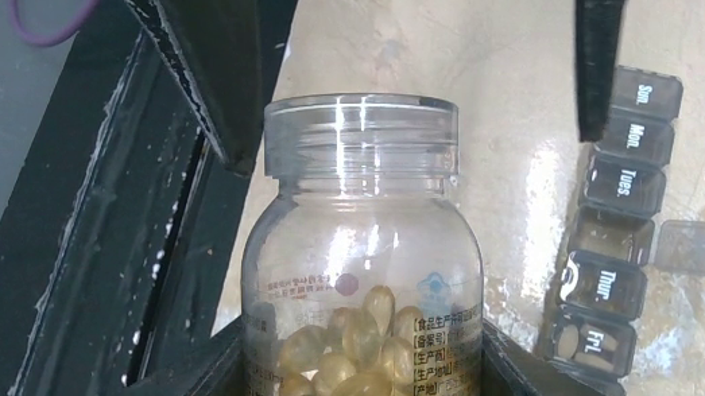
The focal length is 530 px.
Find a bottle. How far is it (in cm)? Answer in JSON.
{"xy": [363, 280], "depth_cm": 9.5}
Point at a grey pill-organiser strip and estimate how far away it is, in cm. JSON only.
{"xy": [603, 280], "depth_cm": 26.0}
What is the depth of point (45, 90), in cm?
35.4
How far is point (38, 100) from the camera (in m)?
0.352
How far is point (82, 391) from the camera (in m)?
0.293
